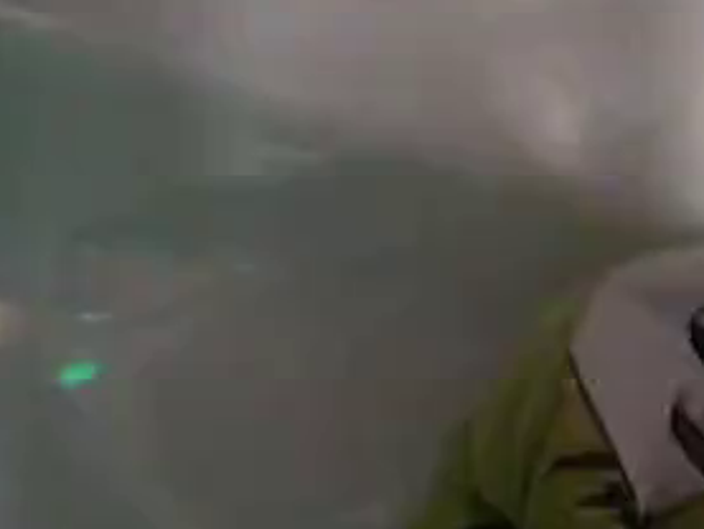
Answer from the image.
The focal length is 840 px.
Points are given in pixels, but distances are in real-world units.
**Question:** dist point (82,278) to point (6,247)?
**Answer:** 1.7 cm.

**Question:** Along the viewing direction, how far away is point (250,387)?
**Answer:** 19.2 cm.

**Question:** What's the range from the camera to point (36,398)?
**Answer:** 19.3 cm.

